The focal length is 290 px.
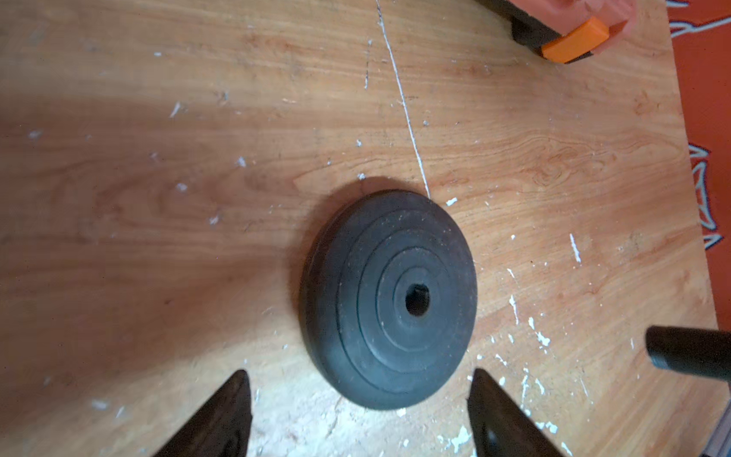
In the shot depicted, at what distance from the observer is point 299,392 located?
144mm

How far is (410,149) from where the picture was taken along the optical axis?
18.7 cm

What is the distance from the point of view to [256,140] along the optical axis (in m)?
0.139

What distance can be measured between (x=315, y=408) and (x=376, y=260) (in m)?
0.076

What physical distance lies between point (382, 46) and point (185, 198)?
0.141 metres

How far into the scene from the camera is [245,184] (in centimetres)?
13.6

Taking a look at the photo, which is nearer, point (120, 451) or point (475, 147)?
point (120, 451)

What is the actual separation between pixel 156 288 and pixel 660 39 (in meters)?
0.681

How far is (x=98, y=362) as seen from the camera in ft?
0.351

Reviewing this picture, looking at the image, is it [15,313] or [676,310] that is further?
[676,310]

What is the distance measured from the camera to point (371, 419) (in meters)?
0.163

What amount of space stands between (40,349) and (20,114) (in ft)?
0.256

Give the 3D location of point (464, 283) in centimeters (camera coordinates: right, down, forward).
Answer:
(5.9, 3.1, 17.7)

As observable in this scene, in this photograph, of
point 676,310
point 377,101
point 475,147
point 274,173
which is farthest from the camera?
point 676,310

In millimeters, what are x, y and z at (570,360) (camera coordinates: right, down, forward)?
(179, 107, 262)

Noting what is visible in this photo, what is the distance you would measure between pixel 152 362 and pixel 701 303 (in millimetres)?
664

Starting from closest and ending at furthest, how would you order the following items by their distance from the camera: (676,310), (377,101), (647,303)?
(377,101), (647,303), (676,310)

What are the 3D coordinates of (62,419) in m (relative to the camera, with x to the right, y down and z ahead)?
(-0.107, 0.063, 0.102)

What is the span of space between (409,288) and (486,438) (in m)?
0.084

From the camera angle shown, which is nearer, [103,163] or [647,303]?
[103,163]

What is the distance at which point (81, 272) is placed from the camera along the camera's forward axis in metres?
0.106

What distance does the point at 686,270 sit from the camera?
1.377 feet

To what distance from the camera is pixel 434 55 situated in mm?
201
